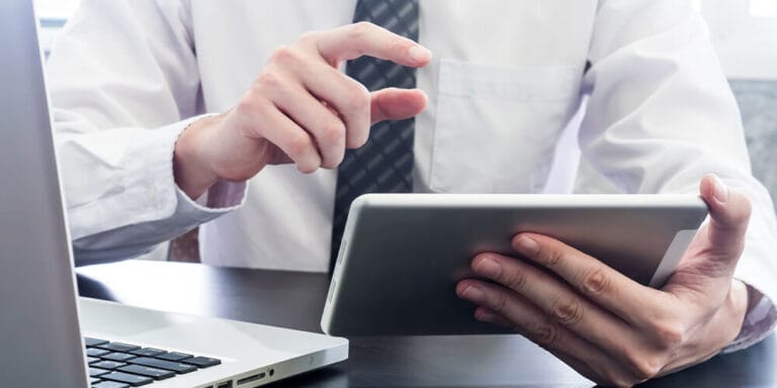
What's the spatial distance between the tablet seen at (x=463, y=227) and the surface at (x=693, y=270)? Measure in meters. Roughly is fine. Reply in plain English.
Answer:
They're about 0.15 m apart.
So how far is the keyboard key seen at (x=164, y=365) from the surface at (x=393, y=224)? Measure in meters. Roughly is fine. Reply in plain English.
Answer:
I'd say 0.13 m.
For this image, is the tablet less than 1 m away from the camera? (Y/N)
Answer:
Y
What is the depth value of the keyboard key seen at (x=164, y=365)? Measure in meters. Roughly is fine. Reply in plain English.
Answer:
Estimated at 0.70 m.
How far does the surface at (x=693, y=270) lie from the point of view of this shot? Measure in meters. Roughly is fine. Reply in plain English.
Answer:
0.78 m.
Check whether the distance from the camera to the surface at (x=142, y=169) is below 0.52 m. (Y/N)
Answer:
N
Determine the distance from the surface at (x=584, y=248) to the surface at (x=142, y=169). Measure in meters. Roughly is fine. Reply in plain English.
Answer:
It comes to 0.39 m.
